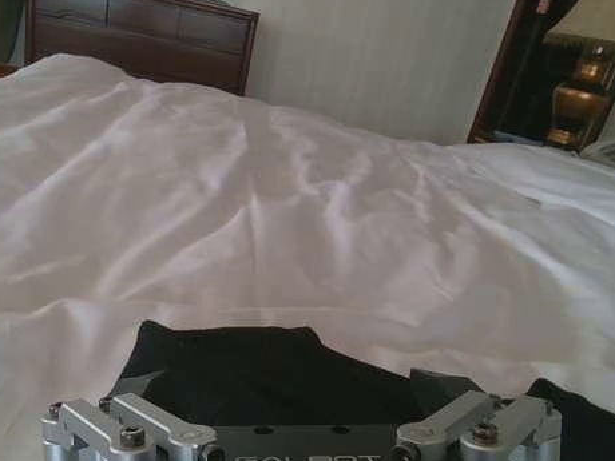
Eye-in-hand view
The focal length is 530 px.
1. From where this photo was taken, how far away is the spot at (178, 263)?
1.4 ft.
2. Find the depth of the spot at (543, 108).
11.3 ft.
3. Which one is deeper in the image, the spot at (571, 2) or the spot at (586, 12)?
The spot at (571, 2).
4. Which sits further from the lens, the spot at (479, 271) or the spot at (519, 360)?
The spot at (479, 271).
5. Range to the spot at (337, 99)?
11.3 ft.
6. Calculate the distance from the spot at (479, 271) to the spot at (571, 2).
10.8 ft.
